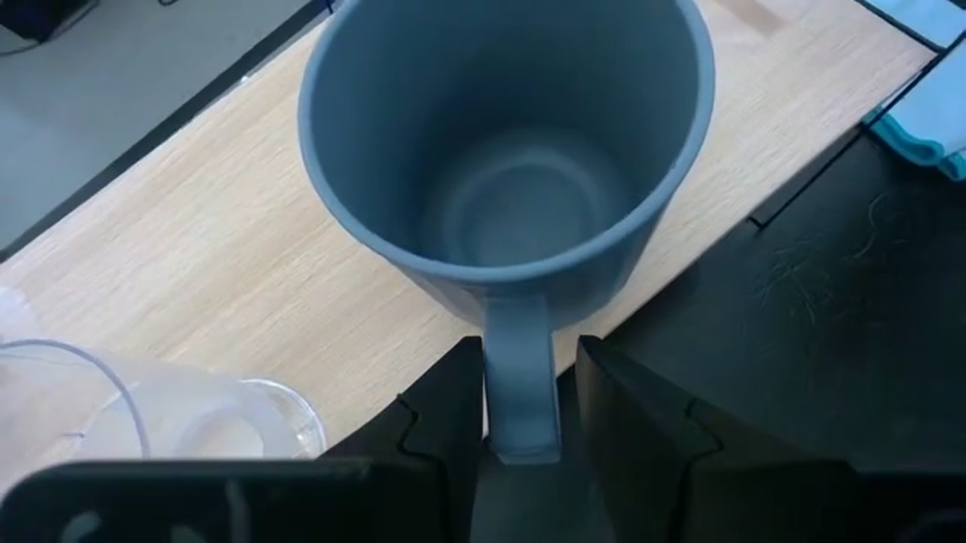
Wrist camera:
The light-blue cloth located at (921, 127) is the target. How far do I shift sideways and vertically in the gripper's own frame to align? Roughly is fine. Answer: Right 26 cm, then up 4 cm
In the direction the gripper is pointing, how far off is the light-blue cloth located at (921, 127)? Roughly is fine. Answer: 21 cm
